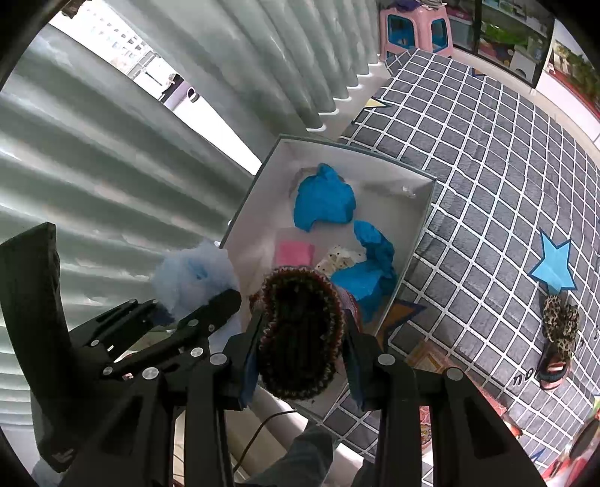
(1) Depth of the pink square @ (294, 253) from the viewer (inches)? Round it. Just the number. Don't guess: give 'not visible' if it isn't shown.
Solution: 12
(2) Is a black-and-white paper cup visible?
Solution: No.
